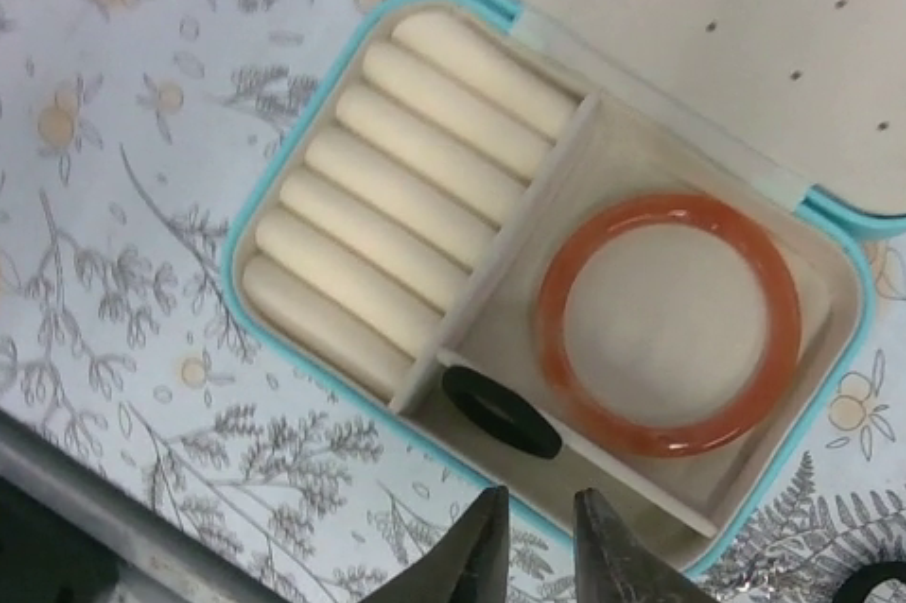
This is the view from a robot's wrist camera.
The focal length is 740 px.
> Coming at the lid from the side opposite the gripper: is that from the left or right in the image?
right
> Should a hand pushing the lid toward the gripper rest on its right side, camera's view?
yes
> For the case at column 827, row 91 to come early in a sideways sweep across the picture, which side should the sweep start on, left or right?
right
